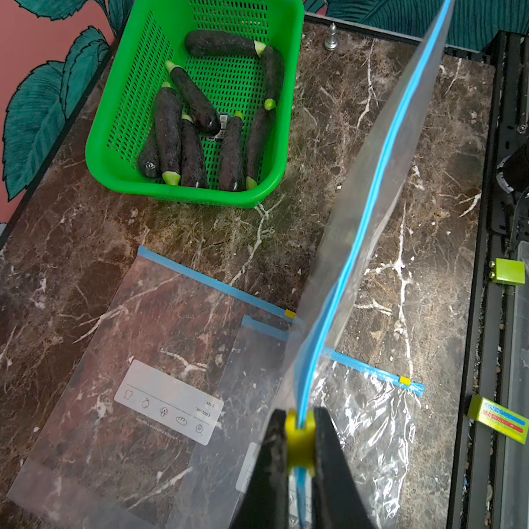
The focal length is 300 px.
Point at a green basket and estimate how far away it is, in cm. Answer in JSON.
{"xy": [162, 20], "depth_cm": 50.5}
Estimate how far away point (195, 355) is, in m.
0.412
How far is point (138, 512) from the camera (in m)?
0.360
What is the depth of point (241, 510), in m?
0.060
